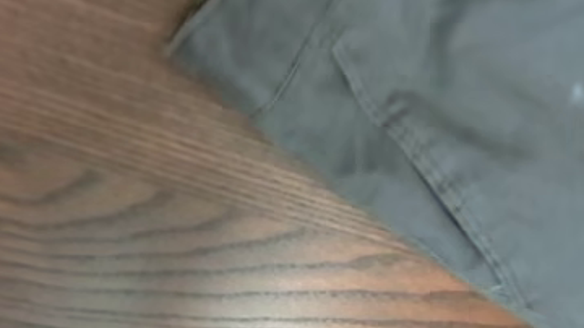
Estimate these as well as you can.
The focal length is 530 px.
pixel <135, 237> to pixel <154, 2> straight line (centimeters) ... 9.8
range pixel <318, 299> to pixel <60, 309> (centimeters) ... 11.8
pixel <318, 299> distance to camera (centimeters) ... 24.9
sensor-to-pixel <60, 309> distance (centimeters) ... 24.0
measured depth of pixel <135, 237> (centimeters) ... 23.5
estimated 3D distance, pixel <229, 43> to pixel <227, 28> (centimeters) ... 0.6
